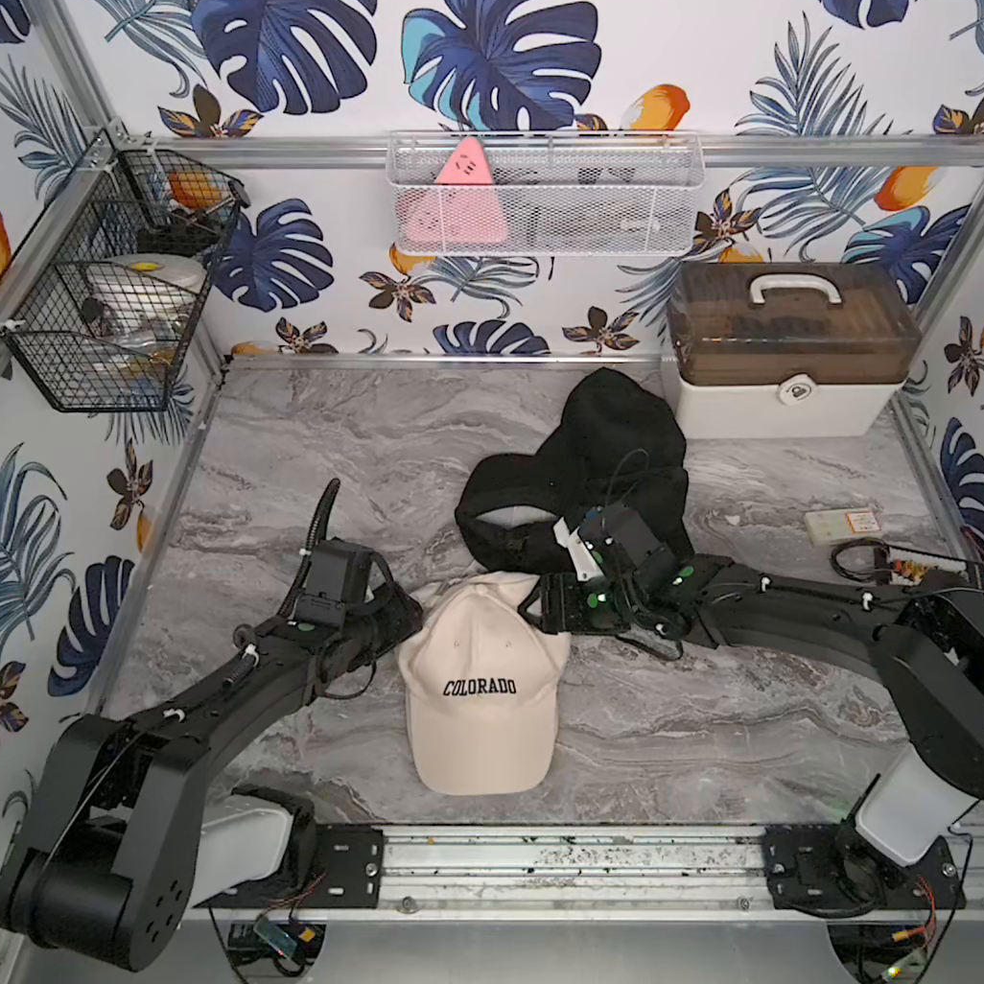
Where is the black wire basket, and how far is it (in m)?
(101, 315), 0.858 m
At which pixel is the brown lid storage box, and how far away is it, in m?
(826, 349), 1.045 m
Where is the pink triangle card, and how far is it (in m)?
(463, 204), 0.891 m
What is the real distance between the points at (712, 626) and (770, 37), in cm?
69.7
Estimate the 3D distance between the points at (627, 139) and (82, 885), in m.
0.936
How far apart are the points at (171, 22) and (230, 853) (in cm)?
87.8
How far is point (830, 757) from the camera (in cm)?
83.7
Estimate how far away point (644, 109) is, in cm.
92.1
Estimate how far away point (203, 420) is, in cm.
121.5
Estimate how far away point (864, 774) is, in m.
0.825
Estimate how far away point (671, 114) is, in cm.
93.0
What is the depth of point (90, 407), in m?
0.796
